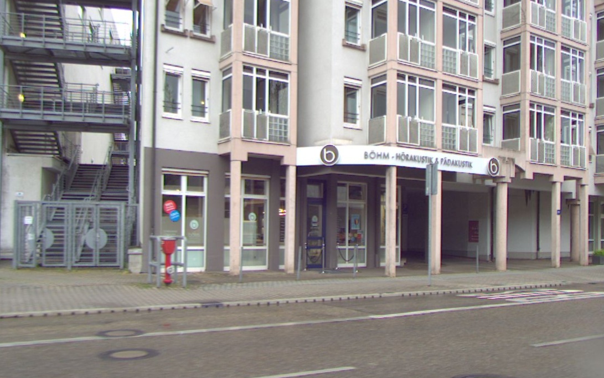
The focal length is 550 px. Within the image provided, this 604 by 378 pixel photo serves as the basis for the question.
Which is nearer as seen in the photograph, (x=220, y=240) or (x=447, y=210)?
(x=220, y=240)

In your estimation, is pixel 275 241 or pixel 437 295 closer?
pixel 437 295

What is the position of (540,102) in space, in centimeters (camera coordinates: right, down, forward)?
(1021, -354, 2398)

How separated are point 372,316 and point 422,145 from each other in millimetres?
10552

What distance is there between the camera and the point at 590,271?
21.2 meters

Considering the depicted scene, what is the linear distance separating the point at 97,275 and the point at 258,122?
7.11 meters

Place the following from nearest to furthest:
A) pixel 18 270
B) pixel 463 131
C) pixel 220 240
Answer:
pixel 18 270, pixel 220 240, pixel 463 131

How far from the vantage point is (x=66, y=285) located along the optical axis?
12734mm

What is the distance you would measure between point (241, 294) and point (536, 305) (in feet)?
21.8

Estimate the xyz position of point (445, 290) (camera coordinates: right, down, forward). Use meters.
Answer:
(4.05, 2.74, 15.42)

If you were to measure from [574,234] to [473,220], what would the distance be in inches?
190

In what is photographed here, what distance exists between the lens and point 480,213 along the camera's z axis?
27.1 metres

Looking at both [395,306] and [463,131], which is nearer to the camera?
[395,306]

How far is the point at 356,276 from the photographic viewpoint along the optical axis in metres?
17.4

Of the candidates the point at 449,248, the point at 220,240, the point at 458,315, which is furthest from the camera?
the point at 449,248

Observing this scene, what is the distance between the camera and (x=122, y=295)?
1205 centimetres

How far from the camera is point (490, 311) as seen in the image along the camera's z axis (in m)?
10.7

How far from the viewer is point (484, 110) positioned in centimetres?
2390

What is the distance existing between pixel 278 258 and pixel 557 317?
39.8 ft

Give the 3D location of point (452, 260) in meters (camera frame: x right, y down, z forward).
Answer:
(6.97, 3.18, 25.41)

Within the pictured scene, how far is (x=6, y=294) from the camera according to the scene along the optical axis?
38.7 ft

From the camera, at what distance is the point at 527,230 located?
2889cm

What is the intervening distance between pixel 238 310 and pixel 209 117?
9369 mm
